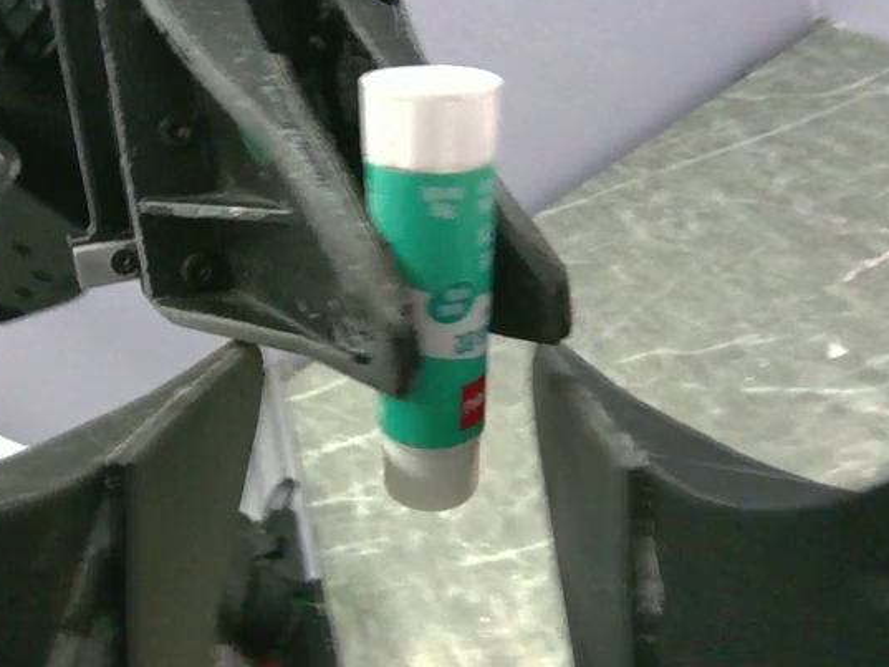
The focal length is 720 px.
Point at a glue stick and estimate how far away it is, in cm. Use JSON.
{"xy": [429, 105], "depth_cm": 9.8}
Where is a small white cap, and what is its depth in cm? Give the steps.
Pixel: (429, 475)
Edge pixels: (384, 473), (476, 474)
Span in the image = sqrt((476 - 384)^2 + (474 - 473)^2) = 92 px
True span ≈ 1.6 cm
Distance from the camera = focal length * true span / span in the image = 720 * 1.6 / 92 = 12.5 cm
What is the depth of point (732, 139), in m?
0.710
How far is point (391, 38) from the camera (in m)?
0.143
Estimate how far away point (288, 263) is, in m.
0.138
